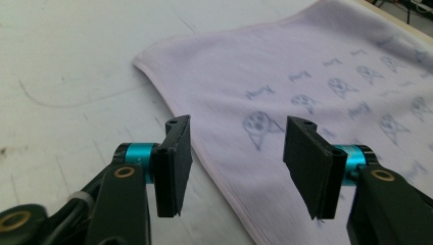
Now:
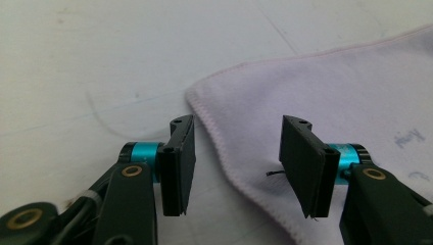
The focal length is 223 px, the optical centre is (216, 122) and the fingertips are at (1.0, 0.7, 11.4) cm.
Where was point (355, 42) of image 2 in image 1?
[262, 21]
